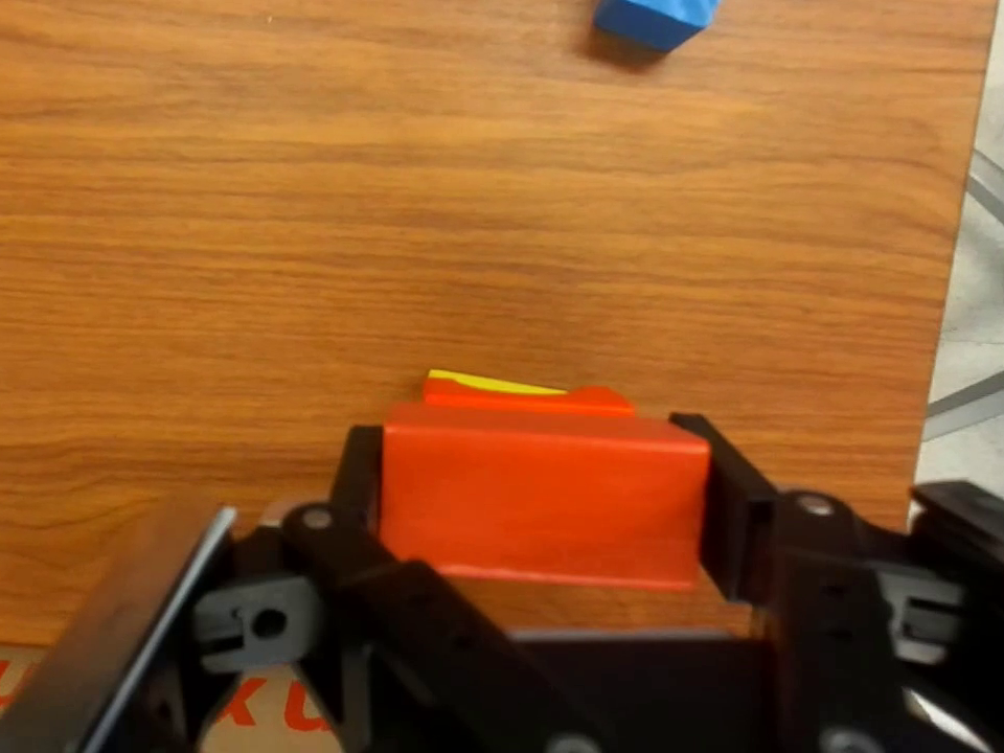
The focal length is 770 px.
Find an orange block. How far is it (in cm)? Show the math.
Position in the image: (532, 495)
Opposite edges: (537, 579), (548, 412)
Size in the image = √((548 − 537)² + (579 − 412)²) = 167 px
Physical size ≈ 3.3 cm
Distance from the camera = focal length × physical size ÷ size in the image = 770 × 3.3 ÷ 167 = 15.2 cm
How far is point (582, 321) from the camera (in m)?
0.283
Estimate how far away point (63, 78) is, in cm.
27.2
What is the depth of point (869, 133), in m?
0.268
